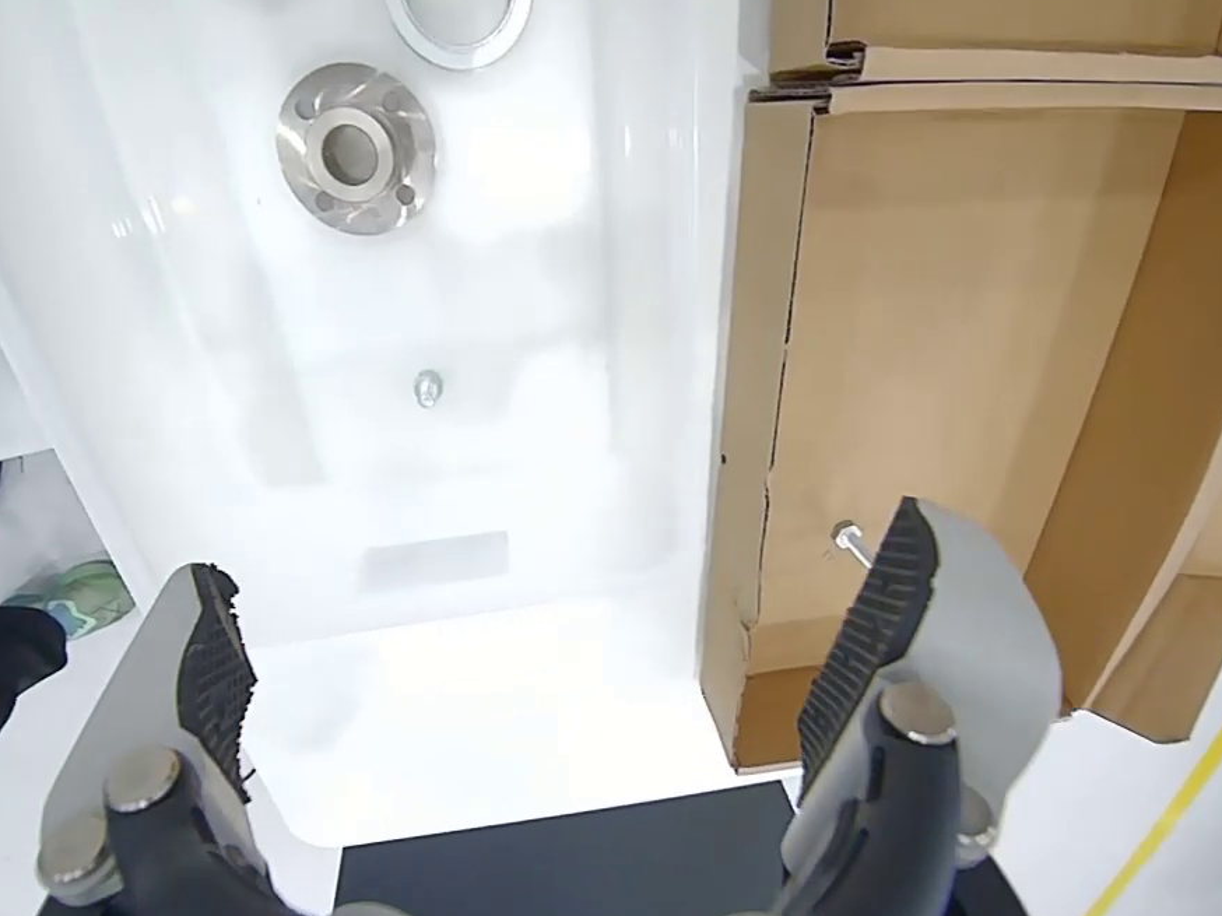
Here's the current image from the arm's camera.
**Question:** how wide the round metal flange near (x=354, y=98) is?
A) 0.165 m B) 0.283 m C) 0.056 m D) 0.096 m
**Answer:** C

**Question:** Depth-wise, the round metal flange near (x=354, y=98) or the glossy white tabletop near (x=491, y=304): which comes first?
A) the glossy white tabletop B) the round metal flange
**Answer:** B

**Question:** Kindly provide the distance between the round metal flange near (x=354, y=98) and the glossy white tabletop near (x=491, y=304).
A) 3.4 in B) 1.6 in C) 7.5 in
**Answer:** A

